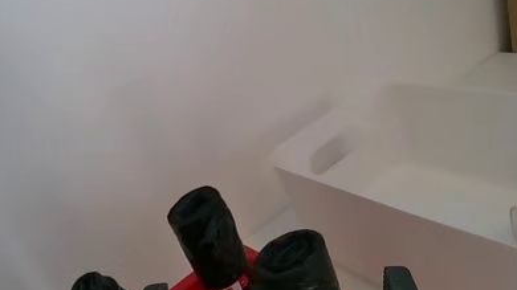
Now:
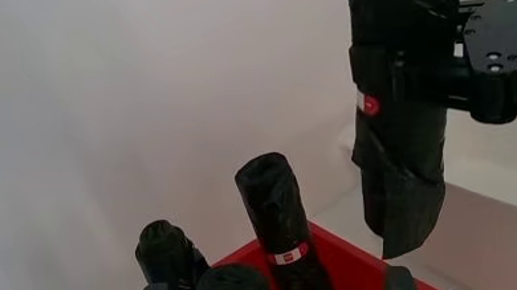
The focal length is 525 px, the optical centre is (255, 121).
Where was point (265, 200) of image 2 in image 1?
[201, 239]
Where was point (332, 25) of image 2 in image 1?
[256, 43]
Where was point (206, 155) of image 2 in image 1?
[136, 186]
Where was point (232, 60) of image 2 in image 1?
[157, 86]
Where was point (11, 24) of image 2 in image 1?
out of view
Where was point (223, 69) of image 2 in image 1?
[148, 96]
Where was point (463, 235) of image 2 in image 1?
[398, 251]
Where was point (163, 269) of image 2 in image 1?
out of view
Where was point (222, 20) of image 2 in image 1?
[143, 46]
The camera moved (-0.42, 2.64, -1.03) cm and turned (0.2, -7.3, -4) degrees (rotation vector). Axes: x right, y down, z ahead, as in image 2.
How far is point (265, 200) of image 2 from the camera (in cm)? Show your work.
Same point in image 1: (201, 239)
Lens distortion: small
Without the rotation = (201, 239) rotated by (-0.2, 7.3, 4) degrees = (260, 239)
Disparity in y = 239 − 200 = 39 px
Pixels from centre = 239 − 121 = 118 px
Depth = (focal length × move down − pixels from centre × move ahead) / disparity = (525 × 2.64 − 118 × (-1.03)) / 39 = (1386 − (-121.54)) / 39 = 1507.54 / 39 = 38.7 cm
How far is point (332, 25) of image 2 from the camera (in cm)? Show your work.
Same point in image 1: (256, 43)
Lens distortion: small
Without the rotation = (256, 43) rotated by (-0.2, 7.3, 4) degrees = (329, 47)
Disparity in y = 47 − 25 = 22 px
Pixels from centre = 47 − 121 = -74 px
Depth = (focal length × move down − pixels from centre × move ahead) / disparity = (525 × 2.64 − (-74) × (-1.03)) / 22 = (1386 − 76.22) / 22 = 1309.78 / 22 = 59.5 cm
